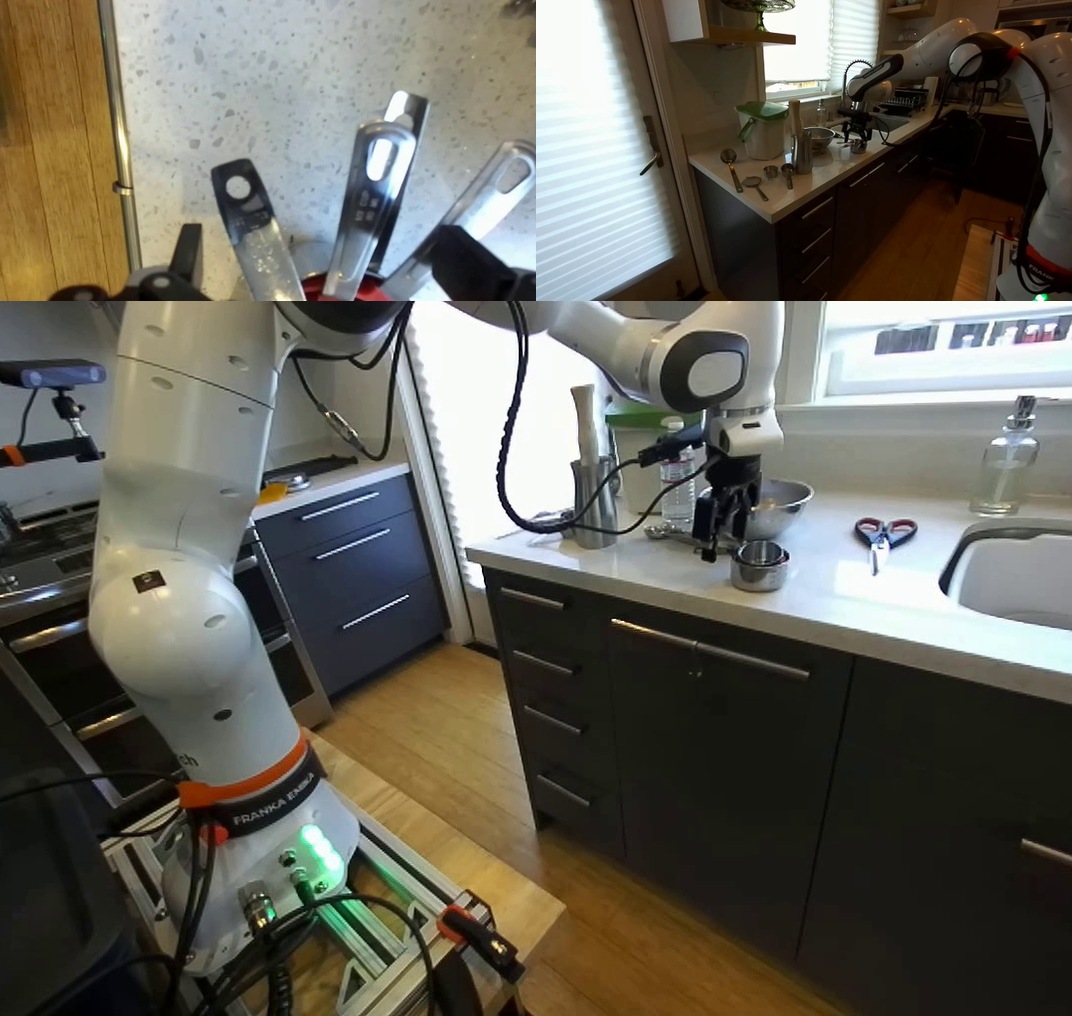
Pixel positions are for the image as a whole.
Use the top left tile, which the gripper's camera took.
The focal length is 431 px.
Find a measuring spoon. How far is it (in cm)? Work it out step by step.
Location: (269, 274)
Opposite edges: (236, 256), (282, 239)
Size in pixels = √((282 − 236)² + (256 − 239)²) = 49 px
Real size ≈ 1.8 cm
Distance = focal length × real size ÷ size in pixels = 431 × 1.8 ÷ 49 = 15.8 cm
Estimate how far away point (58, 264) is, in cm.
120.0
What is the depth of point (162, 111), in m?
0.190
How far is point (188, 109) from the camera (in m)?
0.191
